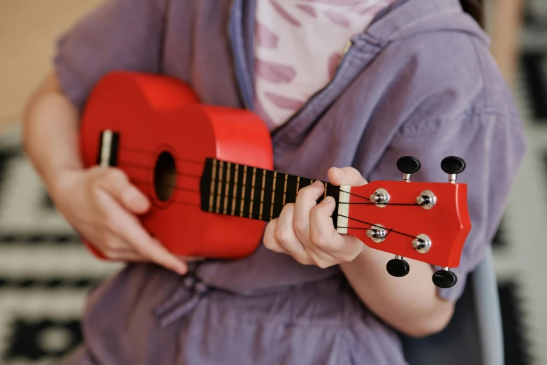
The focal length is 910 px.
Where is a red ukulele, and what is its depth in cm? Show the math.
Position in the image: (242, 181)
Endpoints: (80, 131), (463, 242)
Size in pixels = √((463 − 80)² + (242 − 131)²) = 399 px
Actual size ≈ 40.2 cm
Distance = focal length × actual size / size in pixels = 910 × 40.2 / 399 = 91.7 cm
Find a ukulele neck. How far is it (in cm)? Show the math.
Position in the image: (253, 190)
Endpoints: (200, 186), (338, 197)
Size in pixels = √((338 − 200)² + (197 − 186)²) = 138 px
Actual size ≈ 13.1 cm
Distance = focal length × actual size / size in pixels = 910 × 13.1 / 138 = 86.4 cm
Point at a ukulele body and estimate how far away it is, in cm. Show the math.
Position in the image: (176, 159)
Endpoints: (107, 76), (251, 251)
Size in pixels = √((251 − 107)² + (251 − 76)²) = 227 px
Actual size ≈ 24.4 cm
Distance = focal length × actual size / size in pixels = 910 × 24.4 / 227 = 97.8 cm
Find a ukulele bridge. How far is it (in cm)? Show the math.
Position in the image: (108, 148)
Endpoints: (106, 166), (110, 129)
Size in pixels = √((110 − 106)² + (166 − 129)²) = 37 px
Actual size ≈ 4.4 cm
Distance = focal length × actual size / size in pixels = 910 × 4.4 / 37 = 108.2 cm
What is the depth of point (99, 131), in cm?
110.1
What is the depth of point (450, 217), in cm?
70.7
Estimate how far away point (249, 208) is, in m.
0.864
